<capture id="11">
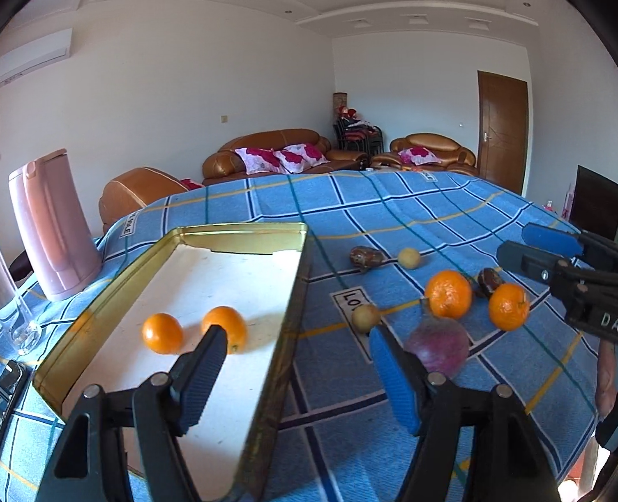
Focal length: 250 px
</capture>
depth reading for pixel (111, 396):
55 mm
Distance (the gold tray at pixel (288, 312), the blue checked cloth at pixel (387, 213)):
313 mm
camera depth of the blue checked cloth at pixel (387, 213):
419 mm
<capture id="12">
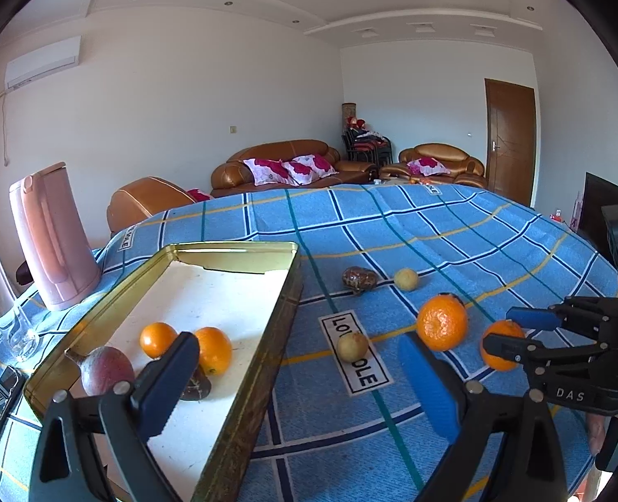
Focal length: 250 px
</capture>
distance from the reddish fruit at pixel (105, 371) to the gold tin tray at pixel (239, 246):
211 mm
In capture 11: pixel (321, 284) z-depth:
273 mm
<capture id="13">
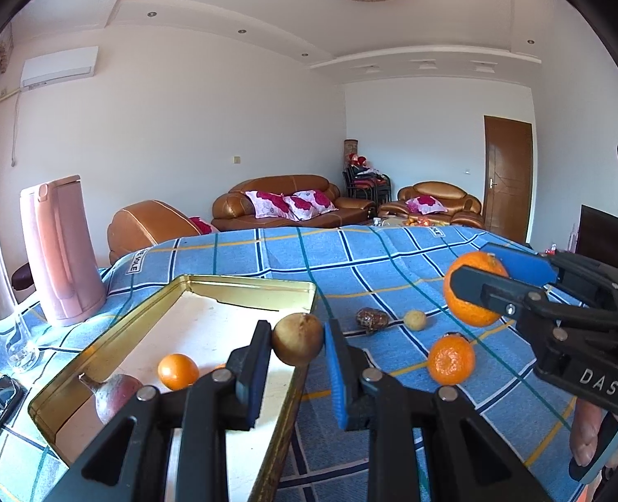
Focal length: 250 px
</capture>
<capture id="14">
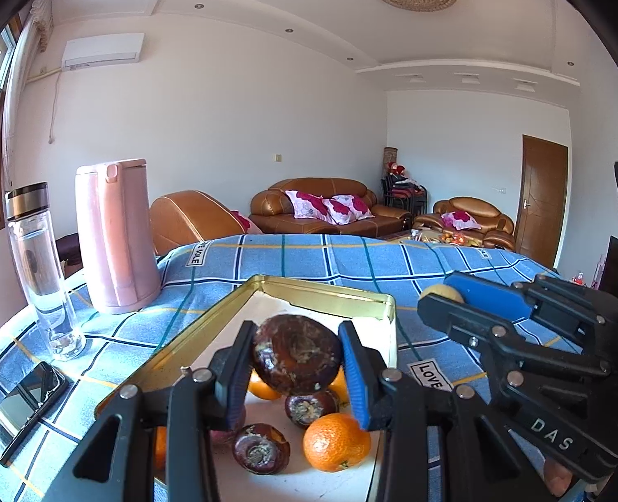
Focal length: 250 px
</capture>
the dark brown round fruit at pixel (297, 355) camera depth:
92 mm
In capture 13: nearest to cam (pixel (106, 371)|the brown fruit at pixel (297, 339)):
The brown fruit at pixel (297, 339)
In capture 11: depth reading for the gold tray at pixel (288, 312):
166 mm
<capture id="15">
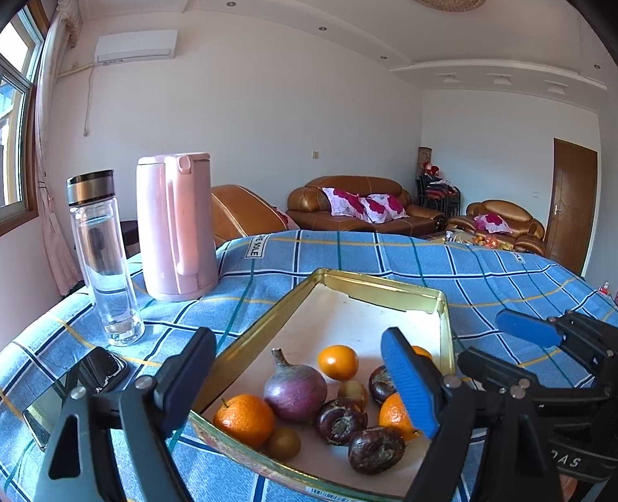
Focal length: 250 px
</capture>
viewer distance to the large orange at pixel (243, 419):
135 mm
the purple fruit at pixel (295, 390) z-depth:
163 mm
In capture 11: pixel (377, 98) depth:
3649 mm
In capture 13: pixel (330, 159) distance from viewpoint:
4141 mm
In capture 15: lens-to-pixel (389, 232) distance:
2515 mm
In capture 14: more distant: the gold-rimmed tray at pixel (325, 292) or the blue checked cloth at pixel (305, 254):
The blue checked cloth
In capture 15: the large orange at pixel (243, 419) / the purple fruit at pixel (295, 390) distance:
45 mm
